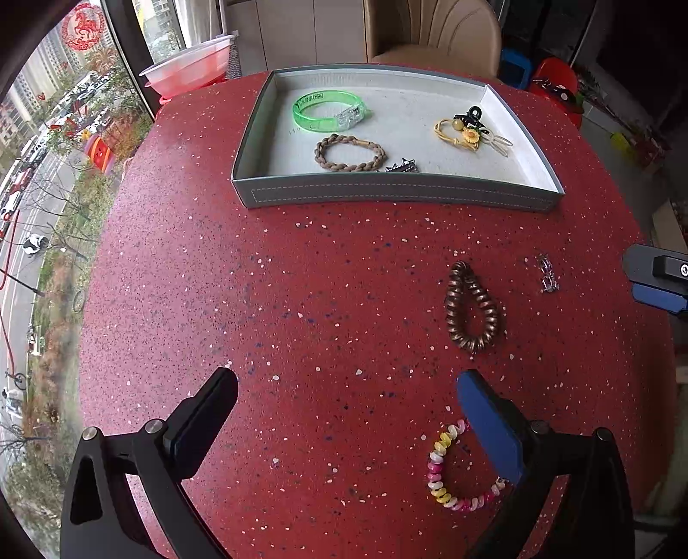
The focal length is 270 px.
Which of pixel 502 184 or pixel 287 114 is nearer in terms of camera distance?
pixel 502 184

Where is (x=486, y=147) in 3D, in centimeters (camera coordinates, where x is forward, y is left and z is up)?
(23.2, -15.4, 16.2)

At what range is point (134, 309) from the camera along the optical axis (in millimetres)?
167

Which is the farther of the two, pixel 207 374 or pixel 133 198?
pixel 133 198

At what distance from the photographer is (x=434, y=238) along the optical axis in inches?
7.56

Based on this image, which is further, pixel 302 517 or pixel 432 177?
pixel 432 177

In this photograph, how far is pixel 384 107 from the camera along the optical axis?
24.7cm

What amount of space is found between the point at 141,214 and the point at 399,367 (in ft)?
0.90

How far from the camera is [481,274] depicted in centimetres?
18.3

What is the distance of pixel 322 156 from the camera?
0.683ft

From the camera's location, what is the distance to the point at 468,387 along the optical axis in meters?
0.10

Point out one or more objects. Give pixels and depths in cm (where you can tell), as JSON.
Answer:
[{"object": "yellow sunflower tie", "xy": [465, 133]}, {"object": "brown spiral hair tie", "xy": [473, 308]}, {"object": "green bangle", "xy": [326, 112]}, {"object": "grey tray", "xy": [396, 196], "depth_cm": 19.5}, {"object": "braided brown tie", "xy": [348, 154]}, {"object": "red speckled table", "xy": [300, 301], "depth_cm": 17.4}]

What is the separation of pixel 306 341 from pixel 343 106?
9.97 inches

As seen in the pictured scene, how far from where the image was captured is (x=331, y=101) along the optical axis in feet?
0.81

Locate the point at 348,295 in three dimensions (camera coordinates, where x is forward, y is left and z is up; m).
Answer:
(0.176, -0.001, -0.001)

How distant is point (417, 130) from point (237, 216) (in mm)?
199

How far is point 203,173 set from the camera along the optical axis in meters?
0.21
